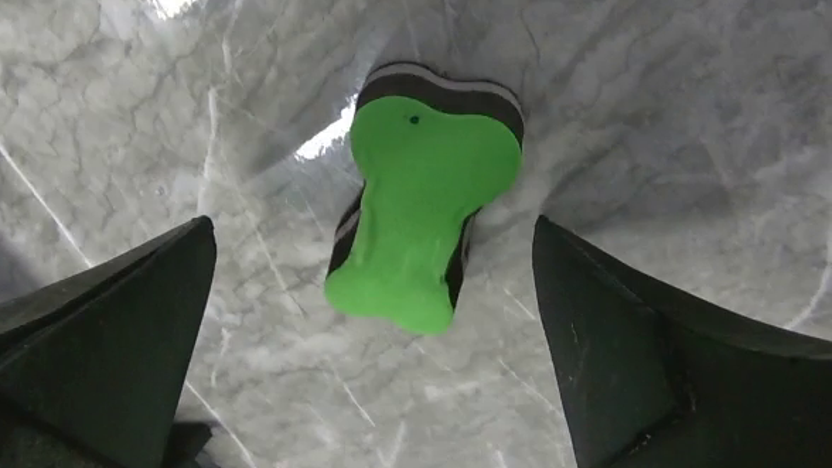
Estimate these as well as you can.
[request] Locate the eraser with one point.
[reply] (425, 202)
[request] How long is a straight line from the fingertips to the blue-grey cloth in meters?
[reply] not in view
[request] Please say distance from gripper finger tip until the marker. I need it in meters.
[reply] no marker visible
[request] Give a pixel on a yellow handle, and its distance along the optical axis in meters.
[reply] not in this picture
